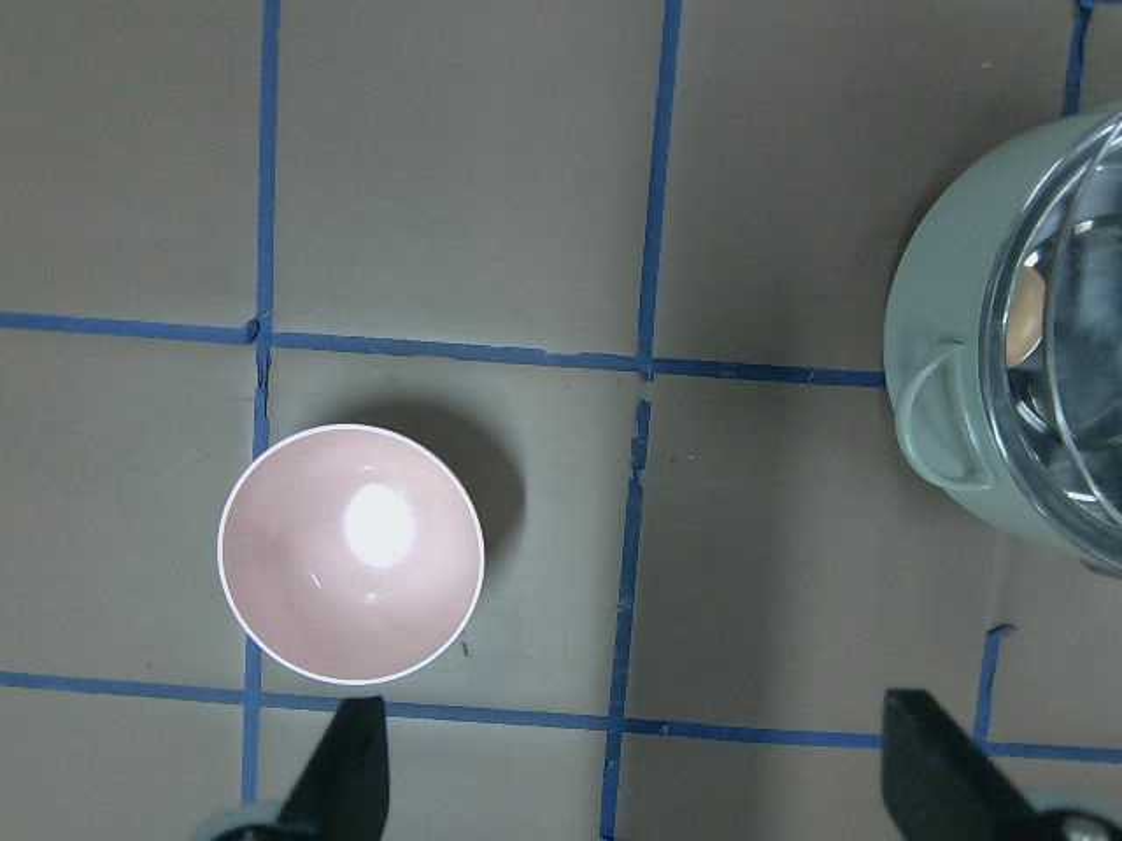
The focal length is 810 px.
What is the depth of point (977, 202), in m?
0.409
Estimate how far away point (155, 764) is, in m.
0.542
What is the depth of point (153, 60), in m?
0.489
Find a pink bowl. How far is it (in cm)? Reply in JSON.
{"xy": [347, 530], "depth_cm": 51.4}
